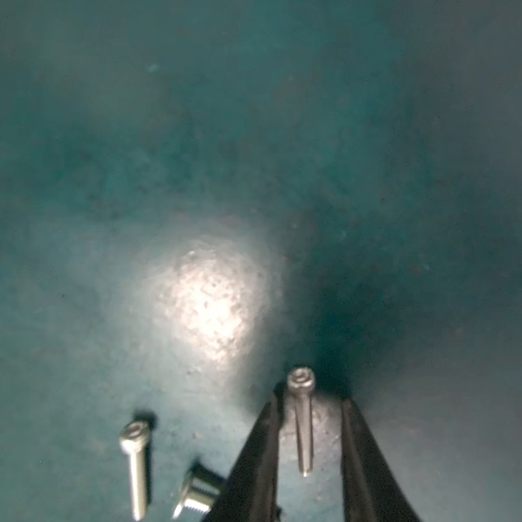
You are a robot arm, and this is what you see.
**Determine the left-right offset of the short thick bolt at (197, 495) from the fingertips. (Unit: cm) Roughly is fine.**
left 4cm

**As viewed from the wrist camera, by how much is the short thick bolt at (197, 495) above or below the gripper's line? (Unit: cm) Roughly is fine.**
down 3cm

**So how far away from us is the thin long screw at (303, 424) in this picture? (Unit: cm) Roughly is fine.**
roughly 10cm

